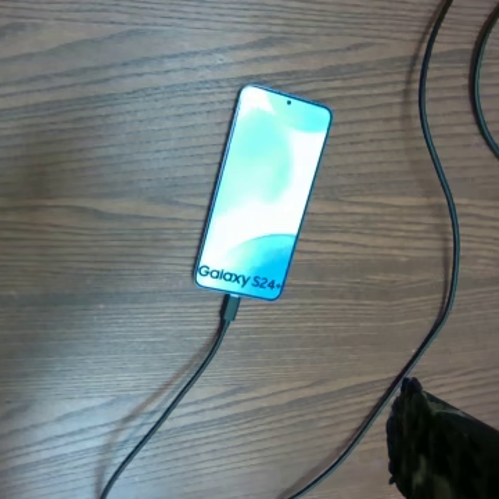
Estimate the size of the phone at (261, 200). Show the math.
Real span ~ 15.8 cm
Edge pixels: (237, 294), (289, 94)
Span in pixels = sqrt((289 - 237)**2 + (294 - 94)**2) = 207 px
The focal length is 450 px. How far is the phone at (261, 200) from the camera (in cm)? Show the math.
Depth = focal length * real span / span in pixels = 450 * 15.8 / 207 = 34.3 cm
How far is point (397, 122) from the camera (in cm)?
36.4
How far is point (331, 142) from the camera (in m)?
0.36
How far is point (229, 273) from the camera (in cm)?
35.8
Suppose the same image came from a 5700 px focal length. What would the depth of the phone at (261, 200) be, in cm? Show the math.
Depth = focal length * real span / span in pixels = 5700 * 15.8 / 207 = 435.1 cm
